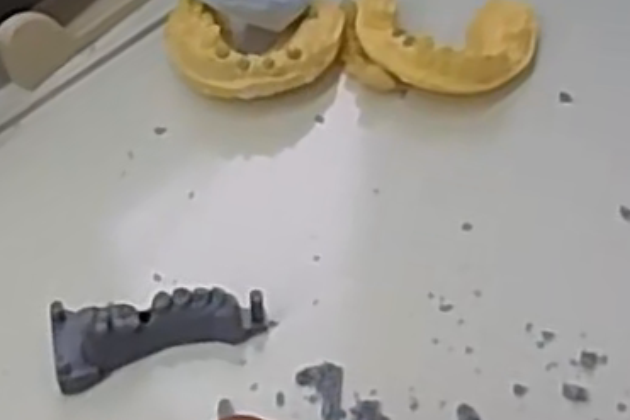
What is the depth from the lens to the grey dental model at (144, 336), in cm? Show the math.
Opposite edges: (52, 351), (269, 324)
Physical size parallel to the image plane ≈ 7.3 cm
Size in the image = √((269 - 52)² + (351 - 324)²) = 219 px
Focal length ≈ 1080 px
Distance = focal length · physical size / size in the image = 1080 · 7.3 / 219 = 36.0 cm
